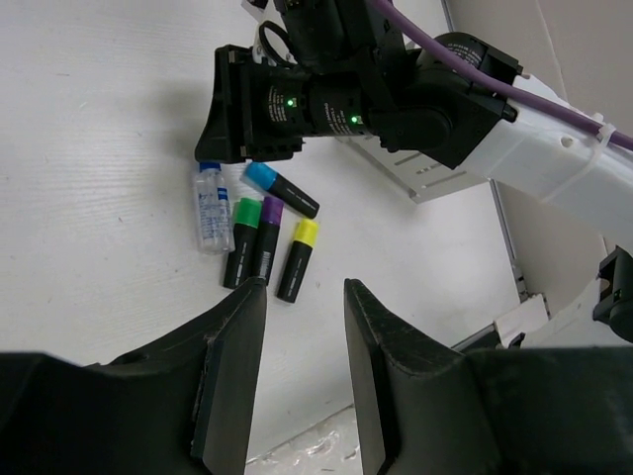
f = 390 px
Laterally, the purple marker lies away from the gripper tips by two inches to the left.
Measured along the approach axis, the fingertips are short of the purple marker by ten inches.
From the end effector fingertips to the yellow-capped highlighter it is thirteen inches.
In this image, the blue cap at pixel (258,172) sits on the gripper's left.
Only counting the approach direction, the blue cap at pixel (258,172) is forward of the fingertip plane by eleven inches.
